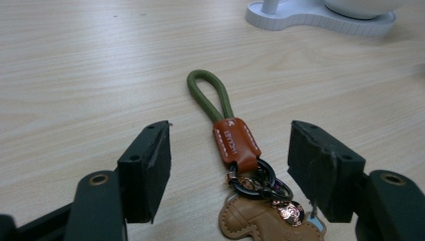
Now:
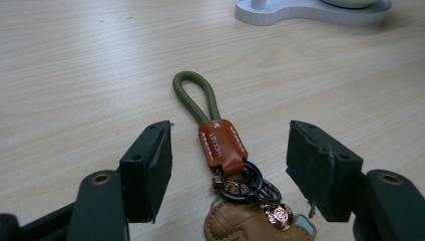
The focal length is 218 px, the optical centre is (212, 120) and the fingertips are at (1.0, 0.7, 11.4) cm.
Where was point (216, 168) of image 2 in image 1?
[230, 164]
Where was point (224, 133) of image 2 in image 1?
[238, 131]
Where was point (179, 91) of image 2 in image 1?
[194, 89]
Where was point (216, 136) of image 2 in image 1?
[230, 133]
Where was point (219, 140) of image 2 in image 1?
[233, 137]
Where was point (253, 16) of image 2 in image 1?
[263, 20]
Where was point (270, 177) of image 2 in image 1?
[281, 175]
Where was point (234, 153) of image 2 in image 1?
[248, 150]
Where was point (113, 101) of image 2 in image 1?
[128, 95]
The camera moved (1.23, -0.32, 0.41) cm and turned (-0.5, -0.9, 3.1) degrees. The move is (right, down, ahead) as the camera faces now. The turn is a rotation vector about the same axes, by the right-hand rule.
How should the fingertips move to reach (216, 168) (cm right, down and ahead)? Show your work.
Match in image 1: (230, 164)
Lens distortion: small
With the camera's turn undone = (230, 164) rotated by (0.5, 0.9, -3.1) degrees = (236, 161)
Disparity in x = 236 - 216 = 20 px
Pixels from centre = 236 - 212 = 24 px
Depth = (focal length * move right - pixels from centre * move ahead) / disparity = (218 * 1.23 - 24 * 0.41) / 20 = (268.14 - 9.84) / 20 = 258.3 / 20 = 12.9 cm
Right of the camera = (x - centre x) * depth / focal length = (216 - 212) * 12.9 / 218 = 0.2 cm
Down from the camera = (y - centre y) * depth / focal length = (168 - 120) * 12.9 / 218 = 2.8 cm
From the fingertips = (right, down, depth) - fingertips = (0.2, 2.8, 12.9) - (1.0, 0.7, 11.4) = (-0.8, 2.1, 1.5) cm
Between the fingers? no
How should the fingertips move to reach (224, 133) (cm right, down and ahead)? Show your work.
Match in image 1: (238, 131)
Lens distortion: small
With the camera's turn undone = (238, 131) rotated by (0.5, 0.9, -3.1) degrees = (242, 128)
Disparity in x = 242 - 224 = 18 px
Pixels from centre = 242 - 212 = 30 px
Depth = (focal length * move right - pixels from centre * move ahead) / disparity = (218 * 1.23 - 30 * 0.41) / 18 = (268.14 - 12.3) / 18 = 255.84 / 18 = 14.2 cm
Right of the camera = (x - centre x) * depth / focal length = (224 - 212) * 14.2 / 218 = 0.8 cm
Down from the camera = (y - centre y) * depth / focal length = (133 - 120) * 14.2 / 218 = 0.8 cm
From the fingertips = (right, down, depth) - fingertips = (0.8, 0.8, 14.2) - (1.0, 0.7, 11.4) = (-0.2, 0.1, 2.8) cm
Between the fingers? no
